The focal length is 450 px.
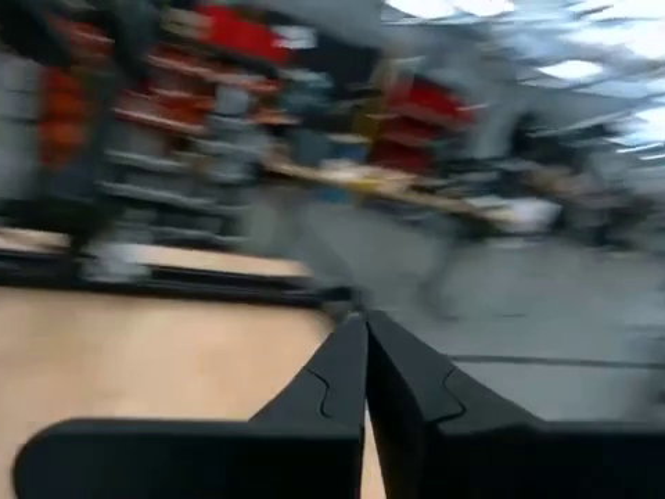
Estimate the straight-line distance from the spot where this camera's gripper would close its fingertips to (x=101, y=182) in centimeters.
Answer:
57.6

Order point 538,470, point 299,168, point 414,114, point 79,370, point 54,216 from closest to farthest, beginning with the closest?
1. point 538,470
2. point 79,370
3. point 54,216
4. point 299,168
5. point 414,114

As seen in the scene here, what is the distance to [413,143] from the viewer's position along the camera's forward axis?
4.348 meters

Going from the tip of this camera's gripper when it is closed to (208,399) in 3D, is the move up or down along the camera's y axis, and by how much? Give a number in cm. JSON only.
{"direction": "down", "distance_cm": 15.2}

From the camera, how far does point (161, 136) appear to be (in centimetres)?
245.3

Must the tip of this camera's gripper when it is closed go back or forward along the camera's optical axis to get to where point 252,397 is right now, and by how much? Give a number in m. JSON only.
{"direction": "forward", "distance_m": 0.416}

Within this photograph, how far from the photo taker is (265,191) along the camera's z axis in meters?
3.848

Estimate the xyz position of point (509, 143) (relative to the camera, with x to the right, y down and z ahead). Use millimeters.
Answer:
(1745, -1049, 4479)

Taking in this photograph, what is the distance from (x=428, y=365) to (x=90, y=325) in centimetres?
59.5

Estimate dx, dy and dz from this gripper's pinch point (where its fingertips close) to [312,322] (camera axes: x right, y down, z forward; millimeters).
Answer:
(-40, 101, 625)

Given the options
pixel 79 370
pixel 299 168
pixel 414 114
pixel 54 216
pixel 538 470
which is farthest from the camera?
pixel 414 114

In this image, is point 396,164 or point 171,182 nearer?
point 171,182

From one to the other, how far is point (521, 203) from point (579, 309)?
1.206 m

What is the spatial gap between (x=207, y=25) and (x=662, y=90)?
432.9 centimetres

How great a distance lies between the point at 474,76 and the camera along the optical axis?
4298mm

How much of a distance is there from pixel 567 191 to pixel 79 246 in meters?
4.791

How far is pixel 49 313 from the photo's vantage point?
55.9 centimetres

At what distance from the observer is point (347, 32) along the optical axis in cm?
398.3

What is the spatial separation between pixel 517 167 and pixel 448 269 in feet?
6.132

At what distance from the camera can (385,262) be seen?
3.739m

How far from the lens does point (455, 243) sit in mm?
3135

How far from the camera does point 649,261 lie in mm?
4643

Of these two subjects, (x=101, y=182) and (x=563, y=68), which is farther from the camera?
(x=563, y=68)

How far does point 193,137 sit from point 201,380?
219.8cm

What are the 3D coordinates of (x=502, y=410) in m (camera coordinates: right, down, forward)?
(0.023, 0.022, 0.060)

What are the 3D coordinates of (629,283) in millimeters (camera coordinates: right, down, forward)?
(3049, 350, 4665)

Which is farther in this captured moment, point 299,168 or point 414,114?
point 414,114
